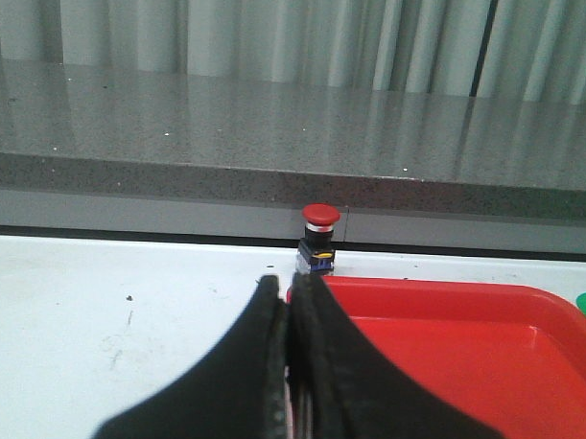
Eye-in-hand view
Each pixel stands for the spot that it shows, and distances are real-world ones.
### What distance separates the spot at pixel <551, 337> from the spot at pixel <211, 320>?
Approximately 30.3 cm.

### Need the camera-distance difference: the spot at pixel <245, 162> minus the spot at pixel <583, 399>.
Approximately 16.3 cm.

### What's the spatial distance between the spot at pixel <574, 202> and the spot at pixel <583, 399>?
Approximately 25.7 cm.

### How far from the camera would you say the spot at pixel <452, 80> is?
Approximately 113.3 cm.

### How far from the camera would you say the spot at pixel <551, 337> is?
Approximately 42.6 cm.

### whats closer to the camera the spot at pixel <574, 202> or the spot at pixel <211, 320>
The spot at pixel <211, 320>.

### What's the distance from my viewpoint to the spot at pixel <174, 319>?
Approximately 41.7 cm.

